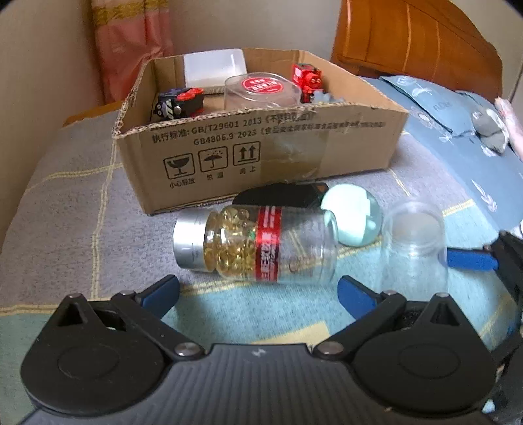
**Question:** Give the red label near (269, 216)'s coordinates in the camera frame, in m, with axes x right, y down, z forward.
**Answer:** (0.006, -0.002, 0.135)

